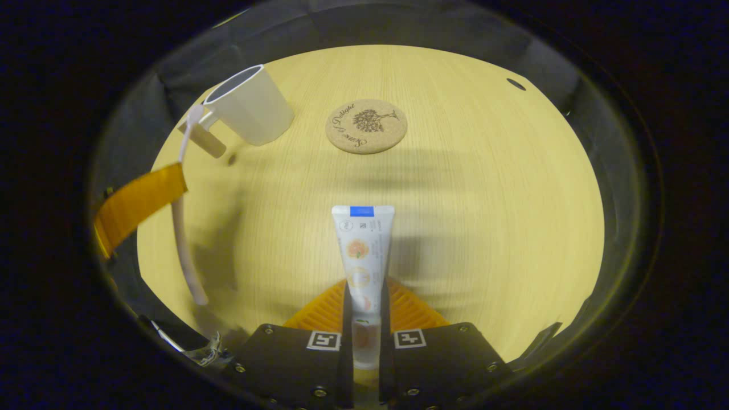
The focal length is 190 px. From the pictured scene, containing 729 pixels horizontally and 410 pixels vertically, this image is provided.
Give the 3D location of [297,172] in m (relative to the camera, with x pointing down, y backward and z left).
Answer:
(-0.043, -0.171, 0.068)

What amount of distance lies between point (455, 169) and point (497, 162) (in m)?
0.060

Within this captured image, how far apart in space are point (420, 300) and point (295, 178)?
0.532 ft

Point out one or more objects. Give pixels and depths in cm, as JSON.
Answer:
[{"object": "toothpaste", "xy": [362, 250], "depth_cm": 11.2}]

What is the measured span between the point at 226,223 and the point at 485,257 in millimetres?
269

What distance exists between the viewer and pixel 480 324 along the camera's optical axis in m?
0.115

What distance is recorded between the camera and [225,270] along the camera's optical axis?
0.493ft

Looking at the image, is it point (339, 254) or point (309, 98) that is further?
point (309, 98)

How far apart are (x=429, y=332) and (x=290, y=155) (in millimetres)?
207

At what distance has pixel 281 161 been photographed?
0.579ft

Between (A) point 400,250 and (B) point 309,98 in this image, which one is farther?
(B) point 309,98

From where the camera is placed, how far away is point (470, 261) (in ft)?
0.441

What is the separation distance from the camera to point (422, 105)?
0.184 m

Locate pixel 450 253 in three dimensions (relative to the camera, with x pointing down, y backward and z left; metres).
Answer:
(0.041, -0.139, -0.072)

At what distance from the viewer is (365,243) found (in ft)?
0.363

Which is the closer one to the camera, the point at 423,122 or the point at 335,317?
the point at 335,317

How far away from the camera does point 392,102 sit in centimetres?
18.8

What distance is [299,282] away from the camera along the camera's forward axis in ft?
0.470
